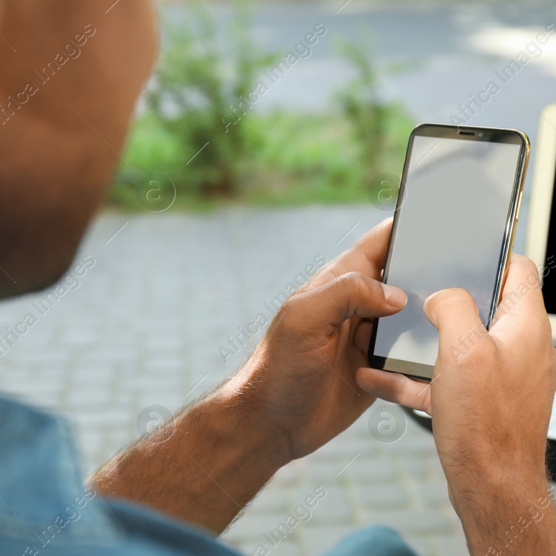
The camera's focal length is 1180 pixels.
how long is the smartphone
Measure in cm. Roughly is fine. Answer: 15 cm
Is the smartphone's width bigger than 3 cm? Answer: Yes
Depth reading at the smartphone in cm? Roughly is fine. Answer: 68 cm
